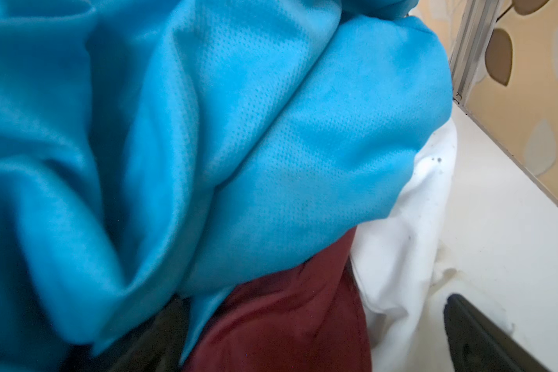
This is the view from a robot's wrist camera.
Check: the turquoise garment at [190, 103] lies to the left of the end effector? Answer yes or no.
yes

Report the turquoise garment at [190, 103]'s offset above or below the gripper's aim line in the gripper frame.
It's 0.066 m up.

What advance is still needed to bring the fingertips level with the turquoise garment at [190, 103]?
The turquoise garment at [190, 103]: 0.018 m.

